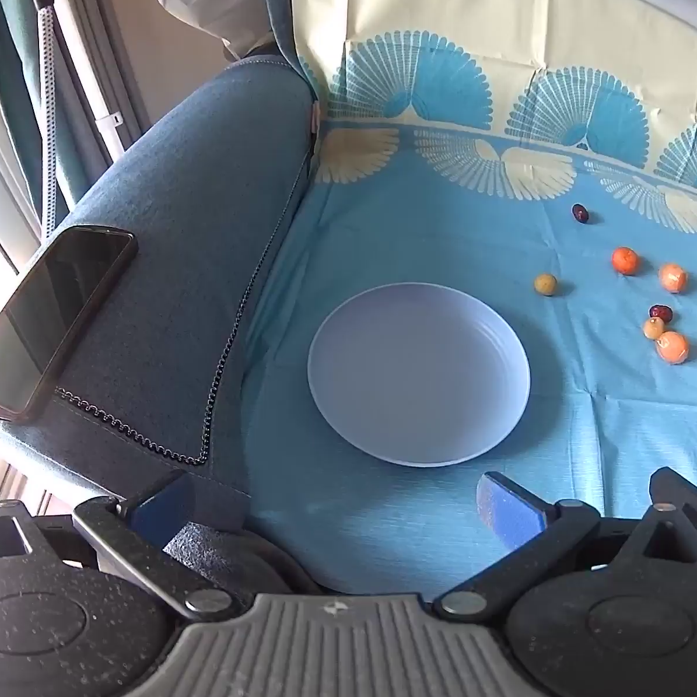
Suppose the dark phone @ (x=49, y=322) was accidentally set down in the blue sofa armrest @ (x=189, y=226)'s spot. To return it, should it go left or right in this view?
left

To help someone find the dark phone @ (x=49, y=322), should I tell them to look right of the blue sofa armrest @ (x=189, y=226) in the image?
no

